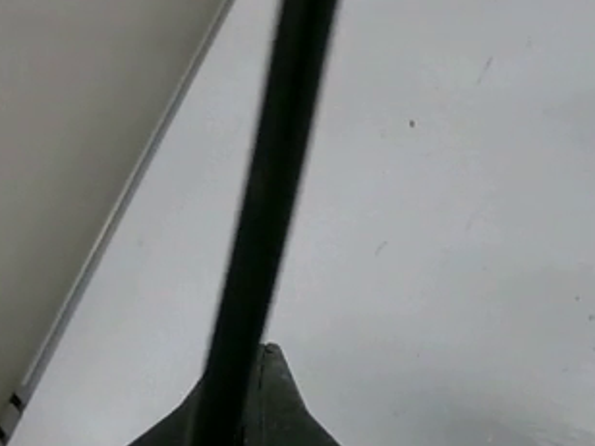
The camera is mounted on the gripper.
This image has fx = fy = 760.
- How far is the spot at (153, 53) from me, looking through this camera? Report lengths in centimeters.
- Approx. 69.3 centimeters.
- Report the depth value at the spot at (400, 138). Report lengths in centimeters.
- Approx. 40.0 centimeters.
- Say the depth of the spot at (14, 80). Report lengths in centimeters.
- Approx. 62.8 centimeters.
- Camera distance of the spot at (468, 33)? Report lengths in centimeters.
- Approx. 40.0 centimeters.
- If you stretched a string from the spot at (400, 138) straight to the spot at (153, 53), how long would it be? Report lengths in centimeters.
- Approx. 36.3 centimeters.
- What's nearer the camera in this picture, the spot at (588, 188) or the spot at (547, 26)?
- The spot at (588, 188).
